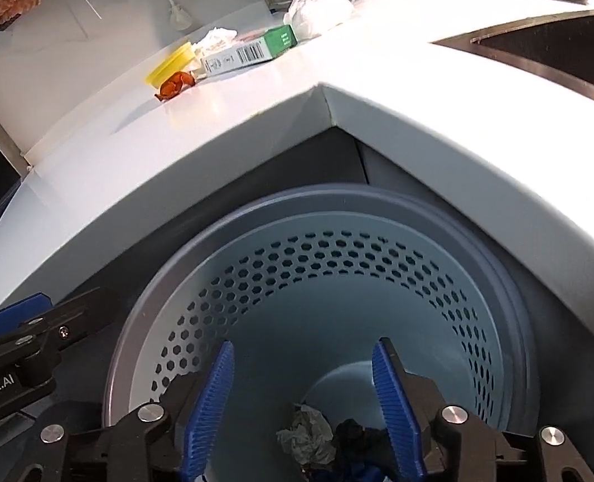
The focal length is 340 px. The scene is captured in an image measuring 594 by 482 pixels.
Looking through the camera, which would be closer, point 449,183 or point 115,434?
point 115,434

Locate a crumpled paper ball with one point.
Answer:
[307,438]

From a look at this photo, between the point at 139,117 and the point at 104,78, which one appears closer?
the point at 139,117

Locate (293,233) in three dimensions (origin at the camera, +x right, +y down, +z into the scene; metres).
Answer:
(-0.003, -0.006, 0.268)

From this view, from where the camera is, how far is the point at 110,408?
0.184 meters

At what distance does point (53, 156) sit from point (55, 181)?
0.782 ft

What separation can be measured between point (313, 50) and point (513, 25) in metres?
0.194

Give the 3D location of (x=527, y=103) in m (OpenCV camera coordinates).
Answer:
(0.113, -0.071, 0.132)

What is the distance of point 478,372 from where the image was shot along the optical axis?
7.30 inches

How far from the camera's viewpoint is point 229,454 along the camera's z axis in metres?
0.272

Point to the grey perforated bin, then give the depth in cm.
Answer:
(245,268), 28.4 cm

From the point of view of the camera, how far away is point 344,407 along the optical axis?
35.8cm

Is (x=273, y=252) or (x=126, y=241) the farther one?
(x=273, y=252)

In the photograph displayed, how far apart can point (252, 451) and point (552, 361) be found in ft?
0.966

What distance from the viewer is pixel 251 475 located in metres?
0.275

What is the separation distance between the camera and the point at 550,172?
0.100 m

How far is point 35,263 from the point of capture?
21.4cm

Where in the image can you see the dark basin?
(580, 50)

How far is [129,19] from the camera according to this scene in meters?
0.555

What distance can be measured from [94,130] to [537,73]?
0.573 meters
